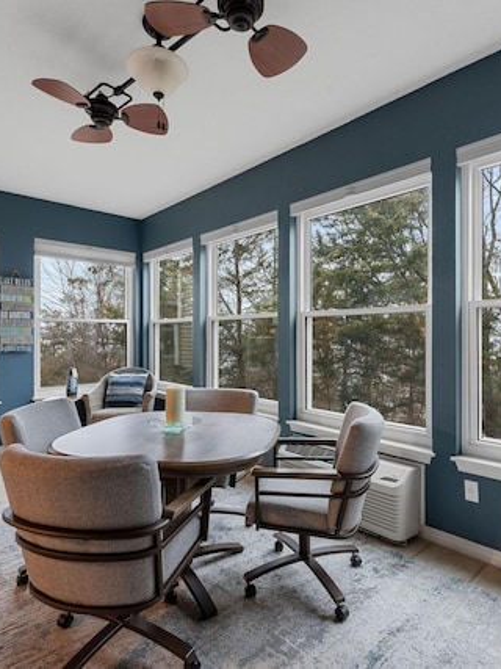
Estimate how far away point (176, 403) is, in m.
2.391
